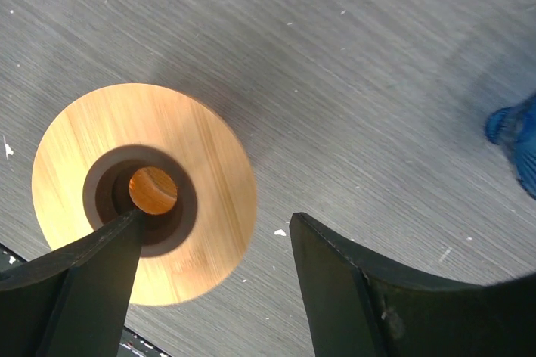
To reach the wooden disc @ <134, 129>, the hand has to go left.
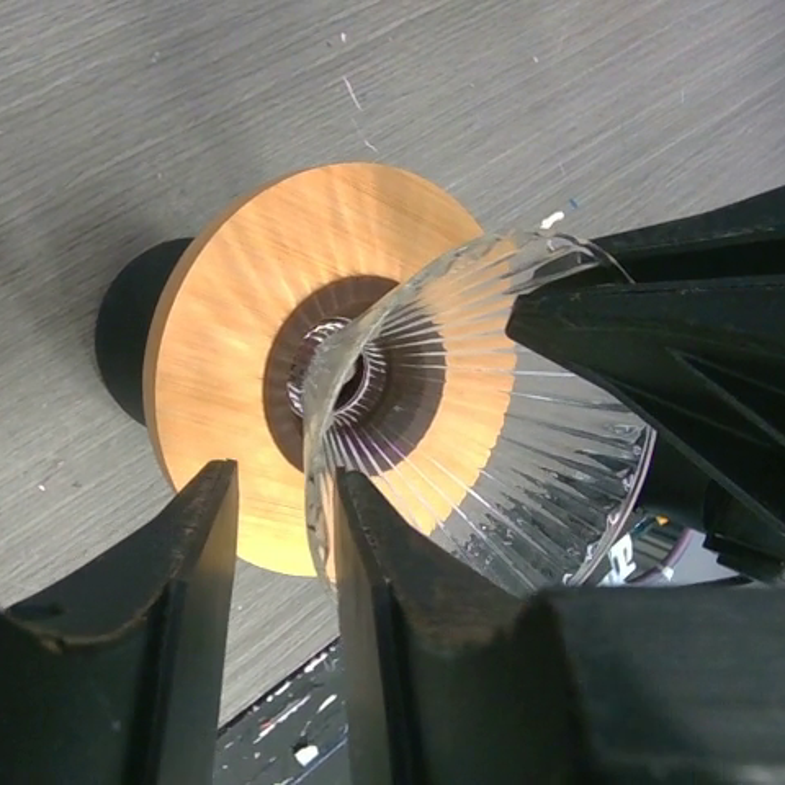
To reach the round wooden collar @ <350, 221>, the hand has to go right.
